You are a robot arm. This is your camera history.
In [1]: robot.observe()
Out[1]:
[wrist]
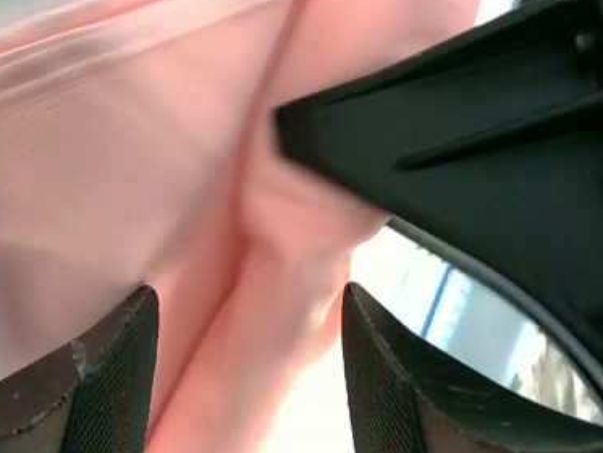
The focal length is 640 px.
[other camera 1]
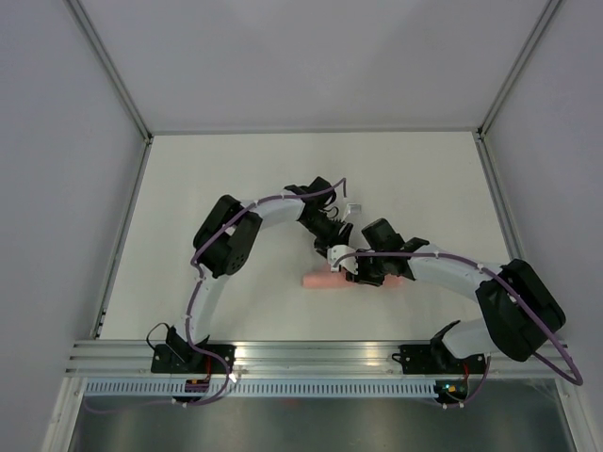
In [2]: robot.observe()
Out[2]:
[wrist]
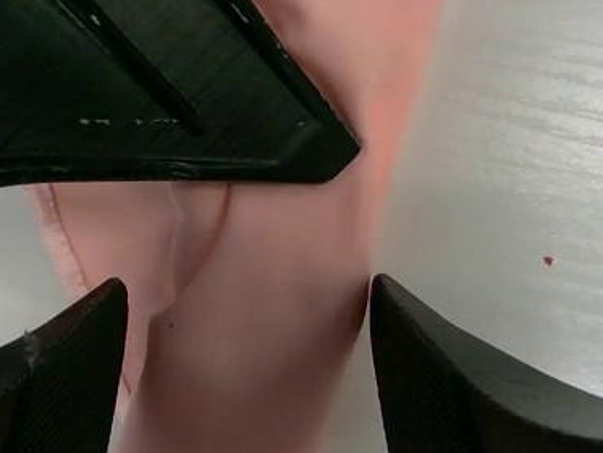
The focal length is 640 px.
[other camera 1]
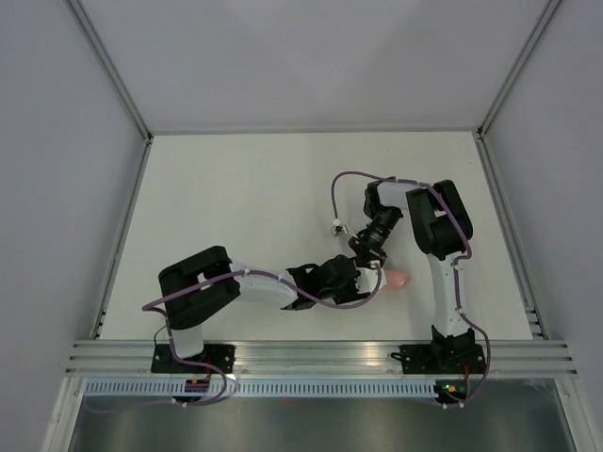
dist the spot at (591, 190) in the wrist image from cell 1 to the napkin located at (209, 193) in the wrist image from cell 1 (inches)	3.5
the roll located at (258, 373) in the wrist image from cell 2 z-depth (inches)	5.8
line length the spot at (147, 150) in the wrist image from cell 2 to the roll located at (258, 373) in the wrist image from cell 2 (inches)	2.3
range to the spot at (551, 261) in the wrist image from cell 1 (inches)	5.4
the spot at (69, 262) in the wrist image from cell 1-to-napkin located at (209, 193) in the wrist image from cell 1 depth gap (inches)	1.3
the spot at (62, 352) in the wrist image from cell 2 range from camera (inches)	3.8
